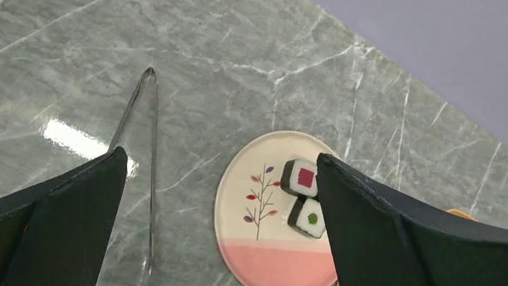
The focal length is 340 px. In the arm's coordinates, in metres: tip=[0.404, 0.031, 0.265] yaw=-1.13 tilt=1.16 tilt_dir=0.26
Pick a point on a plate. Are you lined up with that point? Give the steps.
Plate: at (283, 265)
Going straight down, the gripper lands at: (142, 184)
Gap right in the image ≈ 0.175 m
Gap up in the image ≈ -0.094 m
Image right, in the arm's axes = (cos(yaw), sin(yaw)) = (cos(-1.13), sin(-1.13)) = (0.427, -0.904)
Image up, in the arm's axes = (-sin(yaw), cos(yaw)) = (0.904, 0.427)
Move = gap right · image right + gap up · image up = 0.175 · (0.427, -0.904) + (-0.094) · (0.904, 0.427) = (-0.010, -0.198) m
New position = tip + move = (0.404, 0.031) + (-0.010, -0.198) = (0.394, -0.167) m
Distance to move = √((-0.010)² + (-0.198)²) = 0.198 m
Lined up (within 0.02 m)? 0.198 ≥ 0.02, so no
